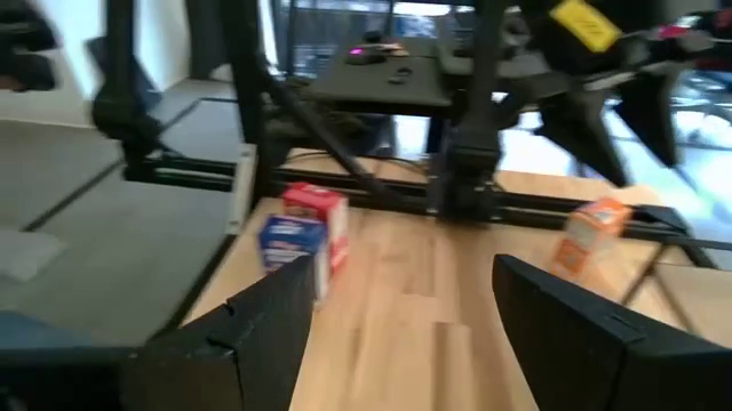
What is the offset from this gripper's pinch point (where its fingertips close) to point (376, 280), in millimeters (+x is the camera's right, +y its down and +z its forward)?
(-5, 90, 434)

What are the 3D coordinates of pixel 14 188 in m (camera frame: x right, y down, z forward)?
(-2.034, -0.099, 2.083)

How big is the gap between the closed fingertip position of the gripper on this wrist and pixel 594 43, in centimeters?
26.5

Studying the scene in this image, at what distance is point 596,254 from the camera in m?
0.499

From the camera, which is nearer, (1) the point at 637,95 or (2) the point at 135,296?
(1) the point at 637,95

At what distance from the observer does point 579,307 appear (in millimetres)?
71

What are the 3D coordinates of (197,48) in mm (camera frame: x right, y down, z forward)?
(-1651, -1486, 3463)

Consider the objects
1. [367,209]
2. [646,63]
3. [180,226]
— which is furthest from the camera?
[180,226]

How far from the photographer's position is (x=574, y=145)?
29.1 centimetres

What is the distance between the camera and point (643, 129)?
30.6 cm

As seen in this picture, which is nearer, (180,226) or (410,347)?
(410,347)

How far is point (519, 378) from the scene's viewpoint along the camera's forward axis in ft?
1.409

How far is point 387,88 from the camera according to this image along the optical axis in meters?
0.991

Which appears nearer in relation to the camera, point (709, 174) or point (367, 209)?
point (367, 209)

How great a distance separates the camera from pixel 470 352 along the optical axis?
1.489ft

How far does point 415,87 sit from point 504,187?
1.344 feet

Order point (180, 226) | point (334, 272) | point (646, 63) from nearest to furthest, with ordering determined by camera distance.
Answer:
1. point (646, 63)
2. point (334, 272)
3. point (180, 226)

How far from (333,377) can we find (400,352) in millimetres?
86

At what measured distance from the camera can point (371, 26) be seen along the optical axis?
147.7cm

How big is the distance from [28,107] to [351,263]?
3.472 meters

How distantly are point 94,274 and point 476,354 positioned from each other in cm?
174.6

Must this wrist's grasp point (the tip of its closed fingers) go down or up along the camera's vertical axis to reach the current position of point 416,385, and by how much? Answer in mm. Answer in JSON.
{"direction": "down", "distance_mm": 185}

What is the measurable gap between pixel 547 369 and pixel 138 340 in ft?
5.300

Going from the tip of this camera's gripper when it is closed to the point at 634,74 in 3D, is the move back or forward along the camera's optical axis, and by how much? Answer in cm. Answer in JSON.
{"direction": "forward", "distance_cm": 18.5}

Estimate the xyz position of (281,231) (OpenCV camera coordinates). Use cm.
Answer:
(-10.5, 2.9, 43.1)

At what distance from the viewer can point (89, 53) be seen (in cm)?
260.1

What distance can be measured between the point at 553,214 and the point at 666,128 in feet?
1.297
